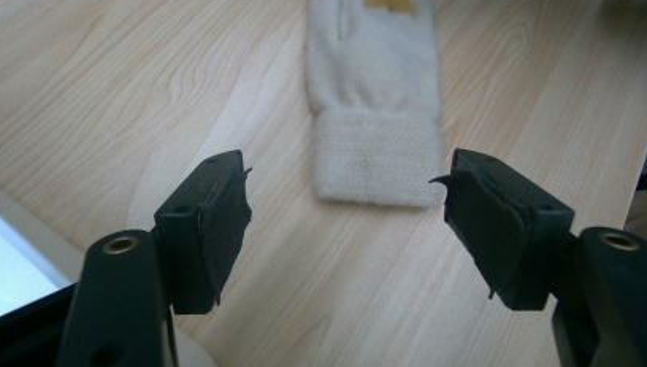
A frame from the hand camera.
Query: Depth reading at the cuff at (378, 161)? Reply in plain English.
Result: The camera is 0.19 meters from the cuff at (378, 161).
Query: Pick the farther one: the surface at (481, 80) or the surface at (84, 89). Reply in plain English.
Result: The more distant is the surface at (481, 80).
Query: How far back from the lens is the surface at (624, 247)? Reply in plain English.
Result: Its depth is about 0.07 meters.
Query: Is the surface at (395, 331) less than 0.27 meters from the camera? Yes or no?
Result: yes
